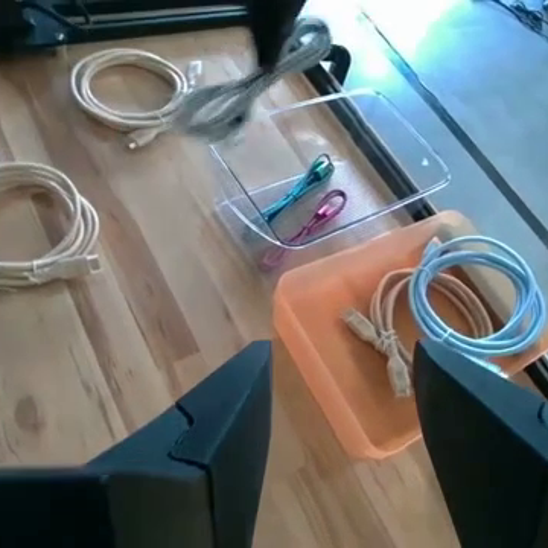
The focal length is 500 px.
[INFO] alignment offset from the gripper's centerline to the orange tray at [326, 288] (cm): right 1.4, then down 15.2
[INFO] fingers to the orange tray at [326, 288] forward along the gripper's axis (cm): 41.4
